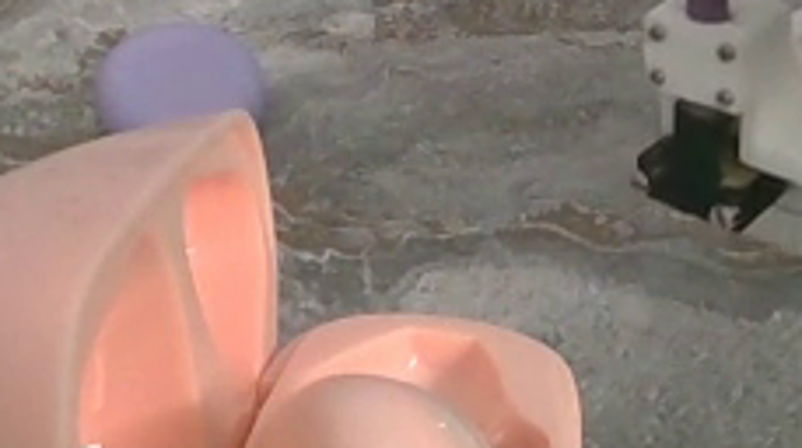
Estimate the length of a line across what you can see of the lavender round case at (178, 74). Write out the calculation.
Real size ~ 4.8 cm
Edge pixels: (97, 81), (261, 68)
Size in the image = sqrt((261 - 97)**2 + (81 - 68)**2) = 165 px
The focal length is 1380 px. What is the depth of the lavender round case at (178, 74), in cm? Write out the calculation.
Depth = focal length * real size / size in the image = 1380 * 4.8 / 165 = 40.1 cm
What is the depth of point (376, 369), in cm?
9.2
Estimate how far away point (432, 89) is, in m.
0.433
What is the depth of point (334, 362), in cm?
9.1
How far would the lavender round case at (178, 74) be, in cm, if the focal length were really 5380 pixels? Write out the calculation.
Depth = focal length * real size / size in the image = 5380 * 4.8 / 165 = 156.5 cm
